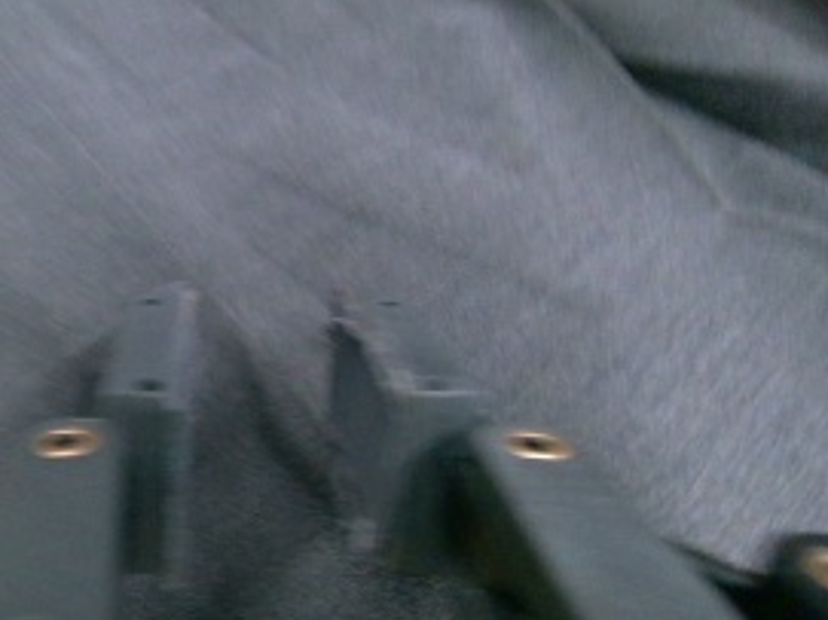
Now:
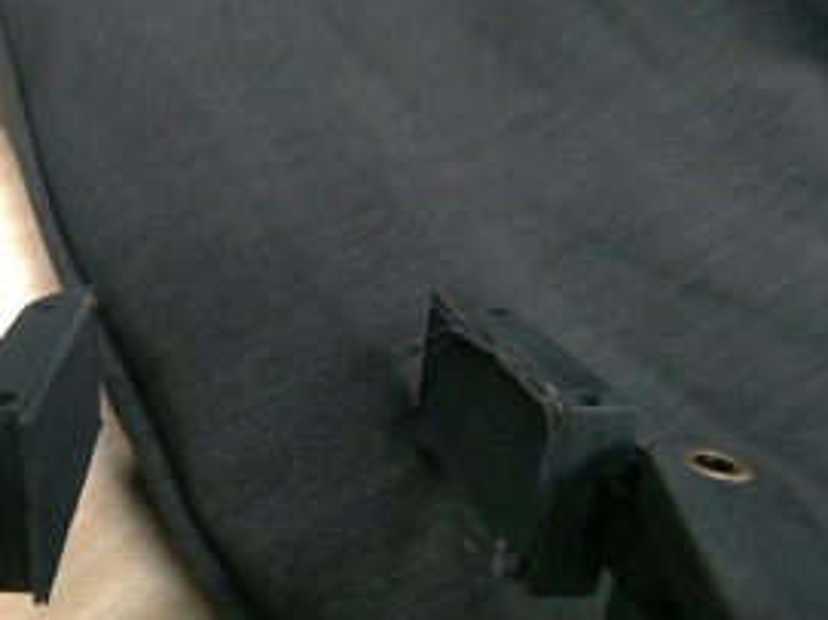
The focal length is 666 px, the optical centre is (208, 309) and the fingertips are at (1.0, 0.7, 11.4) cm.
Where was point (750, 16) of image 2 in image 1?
out of view
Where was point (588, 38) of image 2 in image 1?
out of view
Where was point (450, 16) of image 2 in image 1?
out of view
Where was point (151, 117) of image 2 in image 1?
out of view
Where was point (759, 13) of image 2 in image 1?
out of view
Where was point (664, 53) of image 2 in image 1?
[359, 1]
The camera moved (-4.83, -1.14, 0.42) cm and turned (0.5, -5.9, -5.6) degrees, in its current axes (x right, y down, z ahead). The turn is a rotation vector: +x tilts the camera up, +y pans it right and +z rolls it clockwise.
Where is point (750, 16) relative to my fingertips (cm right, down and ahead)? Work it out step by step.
In image 1: out of view, so can't triangulate
Estimated depth ≈ 17.8 cm
Right of the camera ≈ 14.7 cm
Down from the camera ≈ -7.9 cm
Offset = (right, down, depth) − fingertips = (14.7, -7.9, 17.8) − (1.0, 0.7, 11.4) = (13.7, -8.6, 6.4) cm
Between the fingers? no
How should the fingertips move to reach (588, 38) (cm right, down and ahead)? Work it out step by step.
In image 1: out of view, so can't triangulate
Estimated depth ≈ 17.7 cm
Right of the camera = (x − centre x) × depth ÷ focal length = (588 − 208) × 17.7 ÷ 666 = 10.1 cm
Down from the camera = (y − centre y) × depth ÷ focal length = (38 − 309) × 17.7 ÷ 666 = -7.2 cm
Offset = (right, down, depth) − fingertips = (10.1, -7.2, 17.7) − (1.0, 0.7, 11.4) = (9.1, -7.9, 6.3) cm
Between the fingers? no
